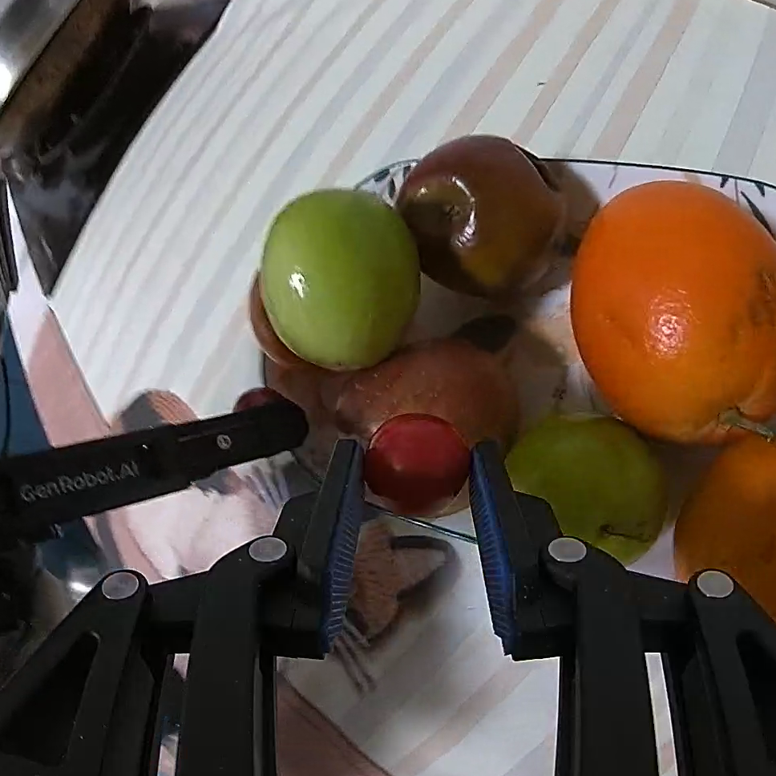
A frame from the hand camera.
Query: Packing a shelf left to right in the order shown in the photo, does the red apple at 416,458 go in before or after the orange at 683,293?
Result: before
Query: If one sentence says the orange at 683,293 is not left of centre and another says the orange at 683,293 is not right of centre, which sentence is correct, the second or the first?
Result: the first
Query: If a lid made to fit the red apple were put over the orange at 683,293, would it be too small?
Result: yes
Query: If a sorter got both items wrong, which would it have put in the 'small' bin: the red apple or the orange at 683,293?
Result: the orange
